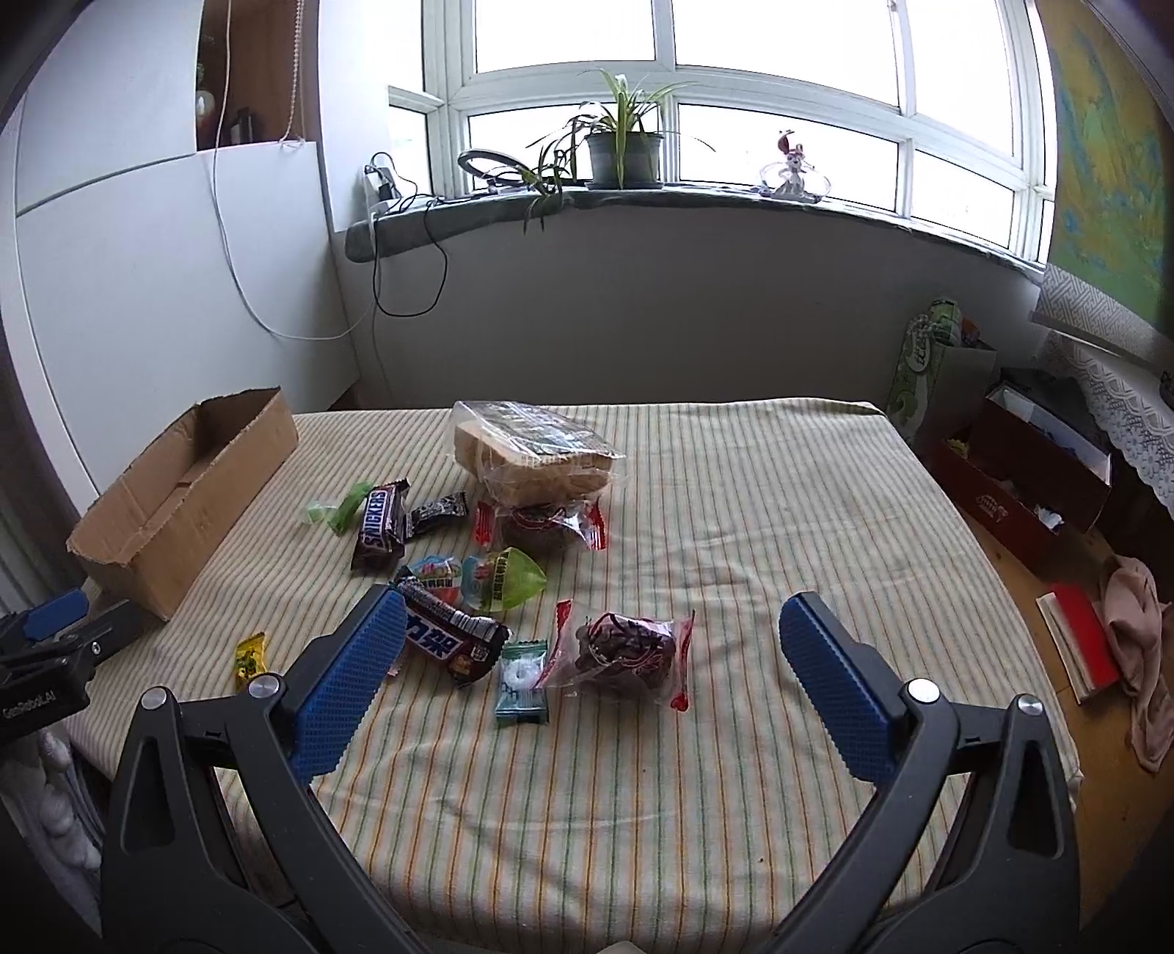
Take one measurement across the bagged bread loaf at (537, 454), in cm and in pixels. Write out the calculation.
Real size ≈ 12.4 cm
Edge pixels: (454, 454), (622, 454)
Size in pixels = 622 − 454 = 168 px
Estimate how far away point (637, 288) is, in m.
0.728
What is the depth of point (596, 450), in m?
0.299
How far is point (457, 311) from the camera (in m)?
0.770
